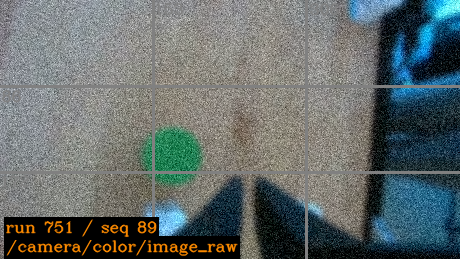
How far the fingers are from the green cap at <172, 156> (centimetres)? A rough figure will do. 10
